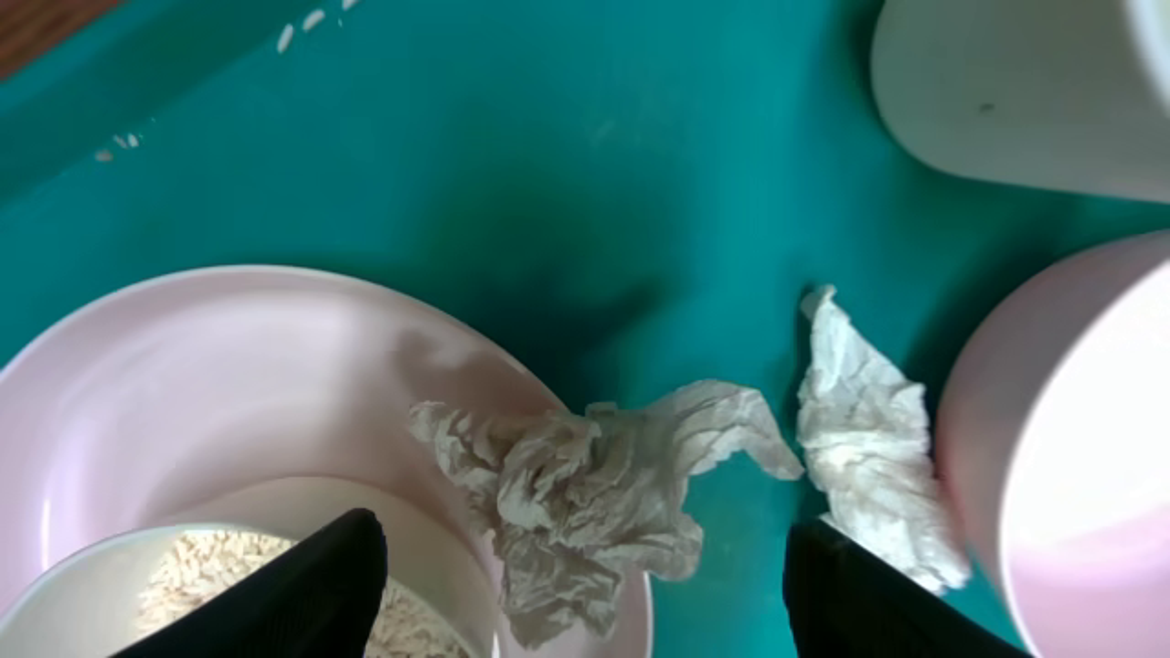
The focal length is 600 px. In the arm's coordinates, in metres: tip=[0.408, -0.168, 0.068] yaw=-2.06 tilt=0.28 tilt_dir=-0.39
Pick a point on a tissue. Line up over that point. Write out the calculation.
Tissue: at (571, 477)
Going straight down, the gripper lands at: (586, 462)
Error right in the picture ≈ -0.003 m
Error up in the picture ≈ -0.003 m
Picture right, in the arm's axes = (cos(yaw), sin(yaw)) = (cos(-2.06), sin(-2.06)) = (-0.470, -0.883)
Picture up, in the arm's axes = (-sin(yaw), cos(yaw)) = (0.883, -0.470)
Move = error right · picture right + error up · picture up = -0.003 · (-0.470, -0.883) + (-0.003) · (0.883, -0.470) = (-0.001, 0.004) m
Target = tip + move = (0.408, -0.168) + (-0.001, 0.004) = (0.407, -0.164) m
Distance to move = √((-0.001)² + 0.004²) = 0.004 m
Already lined up (within 0.02 m)? 0.004 < 0.02, so yes
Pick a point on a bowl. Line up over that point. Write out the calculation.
Bowl: at (1053, 448)
Going straight down, the gripper lands at: (586, 462)
Error right in the picture ≈ 0.124 m
Error up in the picture ≈ -0.008 m (as if seen from straight overhead; perspective puts the point's pixel above the landing spot)
Picture right, in the arm's axes = (cos(yaw), sin(yaw)) = (cos(-2.06), sin(-2.06)) = (-0.470, -0.883)
Picture up, in the arm's axes = (-sin(yaw), cos(yaw)) = (0.883, -0.470)
Move = error right · picture right + error up · picture up = 0.124 · (-0.470, -0.883) + (-0.008) · (0.883, -0.470) = (-0.065, -0.106) m
Target = tip + move = (0.408, -0.168) + (-0.065, -0.106) = (0.343, -0.274) m
Distance to move = √((-0.065)² + (-0.106)²) = 0.124 m
Already lined up (within 0.02 m)? 0.124 ≥ 0.02, so no
